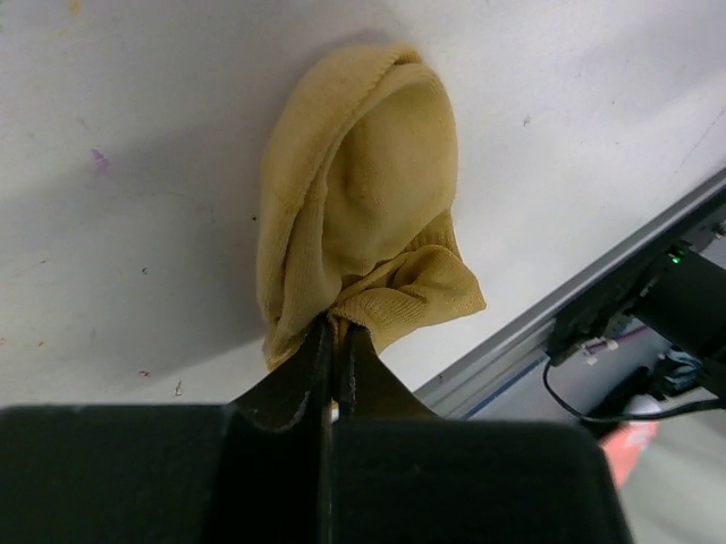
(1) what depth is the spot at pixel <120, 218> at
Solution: 9.6 centimeters
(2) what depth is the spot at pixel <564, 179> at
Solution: 19.7 centimeters
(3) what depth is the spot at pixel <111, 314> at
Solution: 10.9 centimeters
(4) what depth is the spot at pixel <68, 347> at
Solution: 10.8 centimeters
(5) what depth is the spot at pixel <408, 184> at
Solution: 10.9 centimeters
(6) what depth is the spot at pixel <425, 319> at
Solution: 14.1 centimeters
